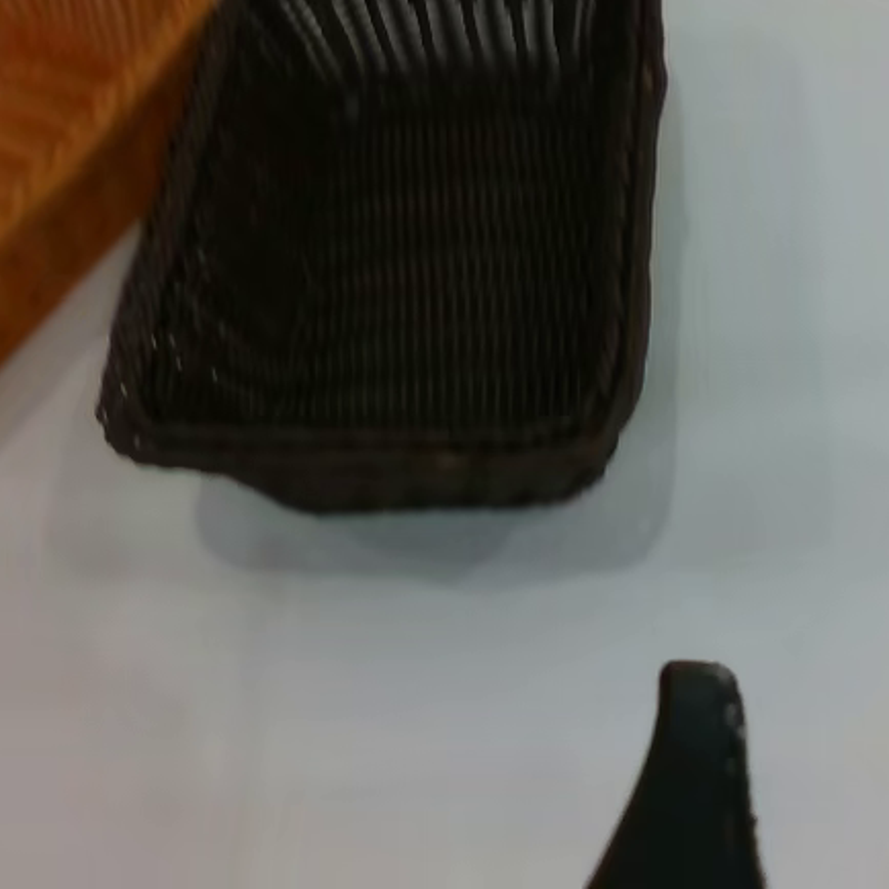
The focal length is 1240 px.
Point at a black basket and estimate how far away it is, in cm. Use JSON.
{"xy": [400, 216], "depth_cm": 61.2}
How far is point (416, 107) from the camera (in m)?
0.650
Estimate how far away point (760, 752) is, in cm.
46.5
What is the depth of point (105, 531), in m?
0.543
